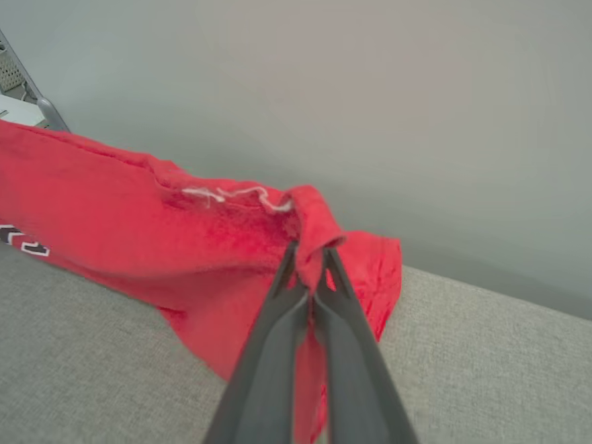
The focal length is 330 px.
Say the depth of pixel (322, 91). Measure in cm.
35.1 centimeters.

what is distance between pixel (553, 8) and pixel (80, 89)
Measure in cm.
65.4 centimeters.

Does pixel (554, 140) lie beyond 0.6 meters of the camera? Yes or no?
No.

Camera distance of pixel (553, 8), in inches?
8.6 inches.

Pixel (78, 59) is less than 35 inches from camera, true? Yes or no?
Yes.

